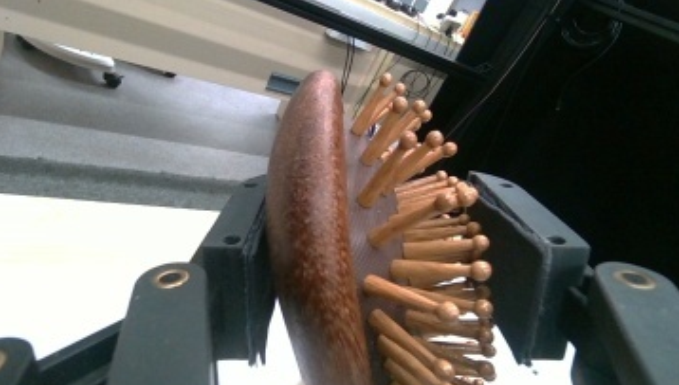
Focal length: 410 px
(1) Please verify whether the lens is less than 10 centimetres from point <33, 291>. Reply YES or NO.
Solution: NO
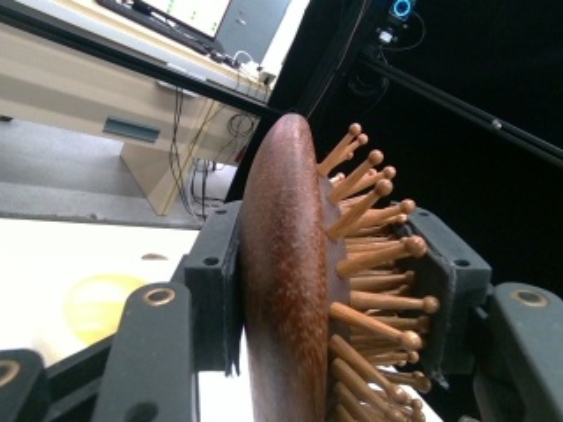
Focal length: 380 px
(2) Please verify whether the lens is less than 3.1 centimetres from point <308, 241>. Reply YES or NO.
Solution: NO
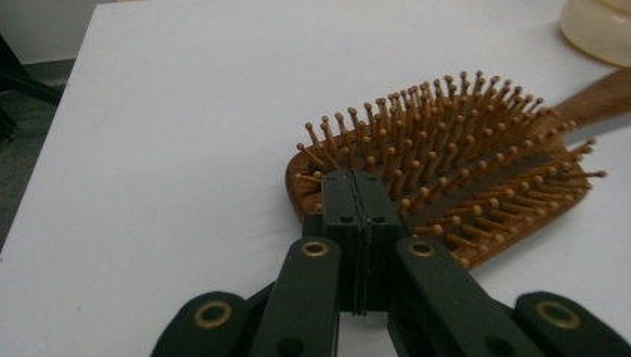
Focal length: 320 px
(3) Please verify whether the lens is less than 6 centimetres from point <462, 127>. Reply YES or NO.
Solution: NO
